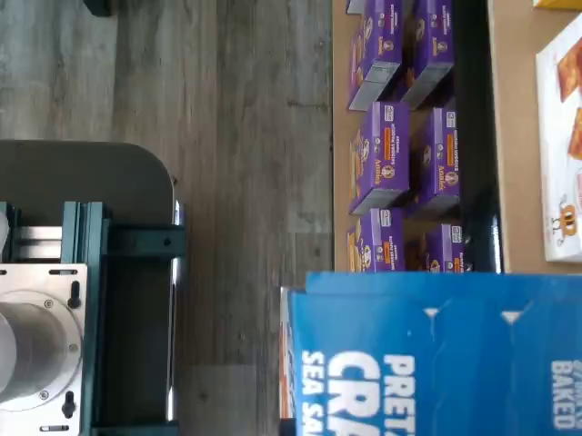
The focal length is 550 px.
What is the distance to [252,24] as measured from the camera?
1150mm

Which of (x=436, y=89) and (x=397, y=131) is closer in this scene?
(x=397, y=131)

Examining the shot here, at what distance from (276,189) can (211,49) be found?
32.2cm

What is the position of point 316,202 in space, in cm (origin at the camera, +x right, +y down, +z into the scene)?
(3.4, -5.1, 108.8)

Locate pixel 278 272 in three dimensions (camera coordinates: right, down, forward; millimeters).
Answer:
(-39, 87, 1053)

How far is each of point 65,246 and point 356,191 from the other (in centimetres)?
48.7

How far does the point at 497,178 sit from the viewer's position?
36.0cm

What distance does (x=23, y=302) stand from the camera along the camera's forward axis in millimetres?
597

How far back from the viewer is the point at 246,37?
1142mm

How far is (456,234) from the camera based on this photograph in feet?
2.709

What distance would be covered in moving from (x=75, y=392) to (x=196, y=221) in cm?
49.9

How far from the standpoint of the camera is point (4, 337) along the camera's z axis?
45.8 cm

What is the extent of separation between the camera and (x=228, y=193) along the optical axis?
42.27 inches

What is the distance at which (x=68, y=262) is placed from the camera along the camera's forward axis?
63.7 cm

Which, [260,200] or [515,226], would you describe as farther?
[260,200]

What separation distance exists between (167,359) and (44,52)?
73.5 cm

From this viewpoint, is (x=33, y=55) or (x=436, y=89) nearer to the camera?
(x=436, y=89)

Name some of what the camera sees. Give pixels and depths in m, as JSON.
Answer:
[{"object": "purple boxes", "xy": [400, 154], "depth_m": 0.835}]
